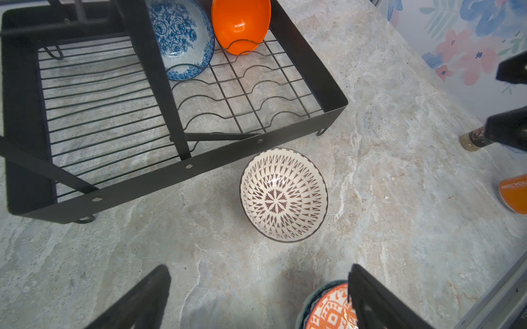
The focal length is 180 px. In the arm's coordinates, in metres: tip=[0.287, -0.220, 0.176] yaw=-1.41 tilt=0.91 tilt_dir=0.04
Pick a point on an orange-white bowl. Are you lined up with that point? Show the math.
Orange-white bowl: at (240, 17)
Spot straight below the gripper: (237, 266)
Gap right in the picture ≈ -0.015 m
Gap up in the picture ≈ 0.393 m
Picture right, in the arm's axes = (cos(yaw), sin(yaw)) = (cos(-1.41), sin(-1.41)) = (0.160, -0.987)
Picture up, in the arm's axes = (-sin(yaw), cos(yaw)) = (0.987, 0.160)
Move = gap right · picture right + gap up · picture up = -0.015 · (0.160, -0.987) + 0.393 · (0.987, 0.160) = (0.385, 0.078) m
Goal = tip + move = (0.287, -0.220) + (0.385, 0.078) = (0.672, -0.142) m
Length of the move = √(0.385² + 0.078²) = 0.393 m
Lined up (within 0.02 m)? 0.393 ≥ 0.02, so no
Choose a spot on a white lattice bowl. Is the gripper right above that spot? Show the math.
White lattice bowl: at (282, 184)
Spot straight below the gripper: (237, 266)
Gap right in the picture ≈ 0.063 m
Gap up in the picture ≈ 0.104 m
Picture right, in the arm's axes = (cos(yaw), sin(yaw)) = (cos(-1.41), sin(-1.41)) = (0.160, -0.987)
Picture up, in the arm's axes = (-sin(yaw), cos(yaw)) = (0.987, 0.160)
Move = gap right · picture right + gap up · picture up = 0.063 · (0.160, -0.987) + 0.104 · (0.987, 0.160) = (0.113, -0.046) m
Goal = tip + move = (0.287, -0.220) + (0.113, -0.046) = (0.400, -0.266) m
Length of the move = √(0.113² + (-0.046)²) = 0.122 m
Lined up (within 0.02 m)? 0.122 ≥ 0.02, so no
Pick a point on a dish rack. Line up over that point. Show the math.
Dish rack: at (110, 132)
Spot straight below the gripper: (237, 266)
Gap right in the picture ≈ -0.197 m
Gap up in the picture ≈ 0.172 m
Picture right, in the arm's axes = (cos(yaw), sin(yaw)) = (cos(-1.41), sin(-1.41)) = (0.160, -0.987)
Picture up, in the arm's axes = (-sin(yaw), cos(yaw)) = (0.987, 0.160)
Move = gap right · picture right + gap up · picture up = -0.197 · (0.160, -0.987) + 0.172 · (0.987, 0.160) = (0.138, 0.222) m
Goal = tip + move = (0.287, -0.220) + (0.138, 0.222) = (0.425, 0.002) m
Length of the move = √(0.138² + 0.222²) = 0.261 m
Already lined up (within 0.02 m)? 0.261 ≥ 0.02, so no
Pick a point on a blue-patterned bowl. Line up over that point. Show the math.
Blue-patterned bowl: at (180, 19)
Spot straight below the gripper: (237, 266)
Gap right in the picture ≈ -0.110 m
Gap up in the picture ≈ 0.333 m
Picture right, in the arm's axes = (cos(yaw), sin(yaw)) = (cos(-1.41), sin(-1.41)) = (0.160, -0.987)
Picture up, in the arm's axes = (-sin(yaw), cos(yaw)) = (0.987, 0.160)
Move = gap right · picture right + gap up · picture up = -0.110 · (0.160, -0.987) + 0.333 · (0.987, 0.160) = (0.311, 0.162) m
Goal = tip + move = (0.287, -0.220) + (0.311, 0.162) = (0.598, -0.058) m
Length of the move = √(0.311² + 0.162²) = 0.351 m
Already lined up (within 0.02 m)? 0.351 ≥ 0.02, so no
